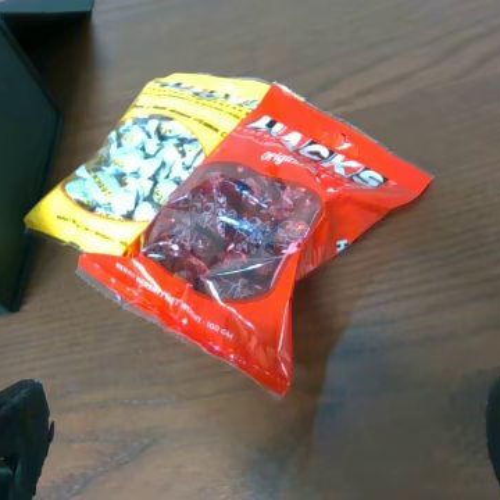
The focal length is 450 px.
[request] If the end effector travels 400 millimeters straight along where it's pointed, does it stop short of the yellow pack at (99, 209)? Answer in JSON.
[reply] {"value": false}
[request] Should the TCP slide left or right to align with the yellow pack? Answer in JSON.
[reply] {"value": "left"}
